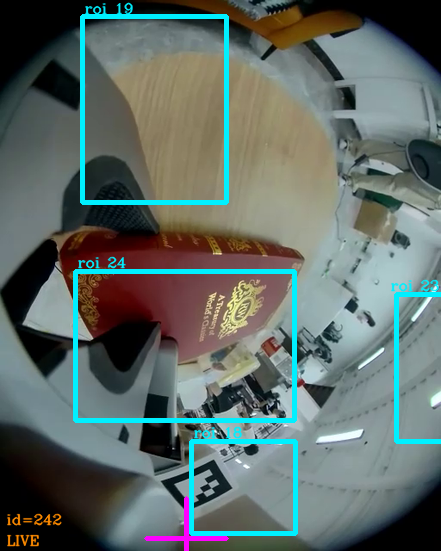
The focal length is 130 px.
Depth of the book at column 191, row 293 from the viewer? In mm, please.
101 millimeters.
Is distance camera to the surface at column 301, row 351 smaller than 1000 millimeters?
No.
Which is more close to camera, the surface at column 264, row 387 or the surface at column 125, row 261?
The surface at column 125, row 261.
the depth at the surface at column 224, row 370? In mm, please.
326 millimeters.
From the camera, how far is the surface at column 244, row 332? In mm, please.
164 millimeters.
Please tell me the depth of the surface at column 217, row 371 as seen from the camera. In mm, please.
339 millimeters.
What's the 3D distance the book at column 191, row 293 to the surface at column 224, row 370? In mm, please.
340 millimeters.
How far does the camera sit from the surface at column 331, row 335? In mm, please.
3260 millimeters.
